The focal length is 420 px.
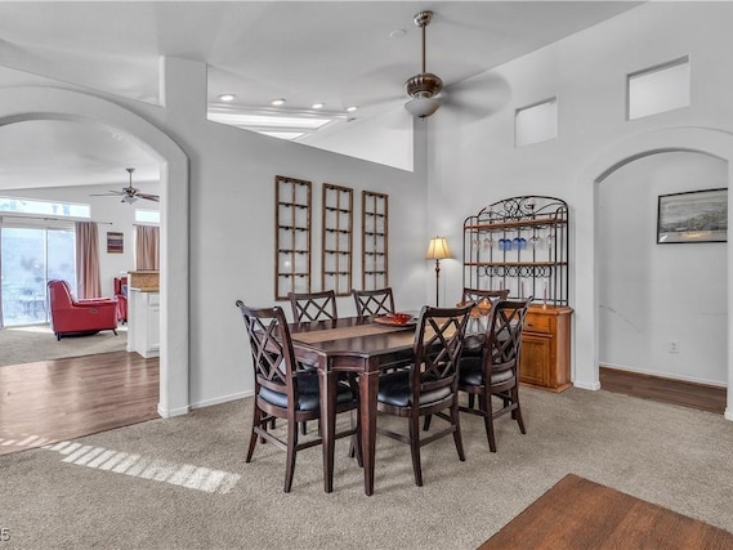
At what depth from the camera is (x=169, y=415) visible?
331 centimetres

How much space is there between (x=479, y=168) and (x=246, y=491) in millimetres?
4116

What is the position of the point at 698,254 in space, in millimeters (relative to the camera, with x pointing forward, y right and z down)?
(4304, 3291, -205)

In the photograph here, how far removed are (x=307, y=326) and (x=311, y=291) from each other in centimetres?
135

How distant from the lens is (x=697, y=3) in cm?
340

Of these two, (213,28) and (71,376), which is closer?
(213,28)

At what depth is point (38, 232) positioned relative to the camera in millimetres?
8178

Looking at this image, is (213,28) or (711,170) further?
(711,170)

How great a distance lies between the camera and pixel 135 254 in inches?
373

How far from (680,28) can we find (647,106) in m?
1.11

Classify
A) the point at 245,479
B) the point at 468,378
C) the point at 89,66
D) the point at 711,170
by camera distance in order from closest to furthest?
1. the point at 245,479
2. the point at 468,378
3. the point at 89,66
4. the point at 711,170

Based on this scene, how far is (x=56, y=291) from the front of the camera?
6.50 m

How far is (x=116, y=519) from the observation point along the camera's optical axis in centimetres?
194

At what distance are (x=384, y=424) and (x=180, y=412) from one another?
5.45 ft

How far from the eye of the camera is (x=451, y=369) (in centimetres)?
252

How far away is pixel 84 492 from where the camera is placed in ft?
7.09

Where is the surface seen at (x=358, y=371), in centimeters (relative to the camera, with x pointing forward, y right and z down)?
(218, -4, 50)

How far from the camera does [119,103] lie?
3.07 meters

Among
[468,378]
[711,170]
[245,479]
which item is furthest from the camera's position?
[711,170]

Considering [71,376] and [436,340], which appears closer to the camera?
[436,340]

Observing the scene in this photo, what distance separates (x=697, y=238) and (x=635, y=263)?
0.58 meters

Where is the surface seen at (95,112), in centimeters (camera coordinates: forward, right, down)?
(290, -193, -115)

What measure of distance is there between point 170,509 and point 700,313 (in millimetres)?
4888
